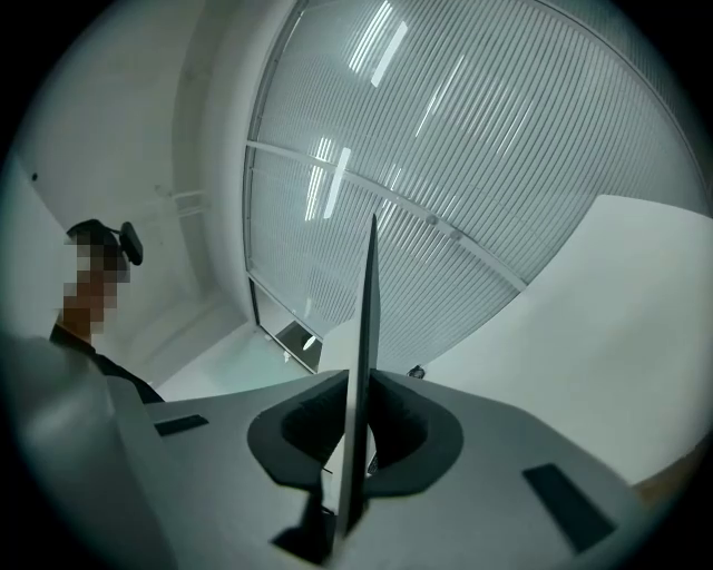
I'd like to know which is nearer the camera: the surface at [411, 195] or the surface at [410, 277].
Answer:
surface at [411, 195]
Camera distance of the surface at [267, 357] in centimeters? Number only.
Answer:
213.0
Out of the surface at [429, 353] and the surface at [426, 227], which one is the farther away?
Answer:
surface at [429, 353]
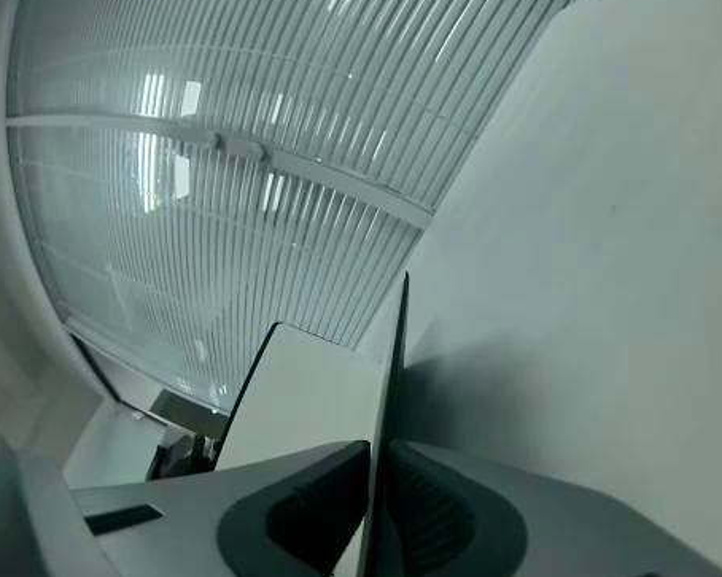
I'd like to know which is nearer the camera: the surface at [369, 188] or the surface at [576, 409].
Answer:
surface at [576, 409]
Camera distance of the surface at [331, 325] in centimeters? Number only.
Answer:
63.6
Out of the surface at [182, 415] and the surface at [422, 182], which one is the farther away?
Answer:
surface at [182, 415]
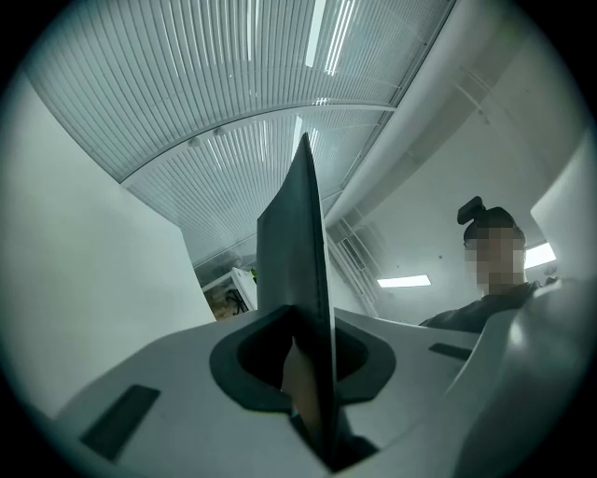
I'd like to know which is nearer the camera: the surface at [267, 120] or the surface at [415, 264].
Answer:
surface at [267, 120]
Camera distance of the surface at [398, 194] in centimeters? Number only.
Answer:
241.5
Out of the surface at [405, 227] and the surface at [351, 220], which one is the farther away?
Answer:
surface at [351, 220]
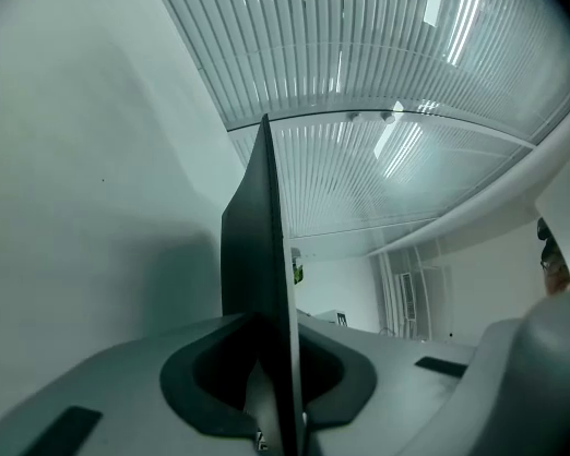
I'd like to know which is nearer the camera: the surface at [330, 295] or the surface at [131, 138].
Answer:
surface at [131, 138]
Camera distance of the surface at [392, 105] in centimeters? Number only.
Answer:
40.2
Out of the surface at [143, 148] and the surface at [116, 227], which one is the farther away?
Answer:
surface at [143, 148]
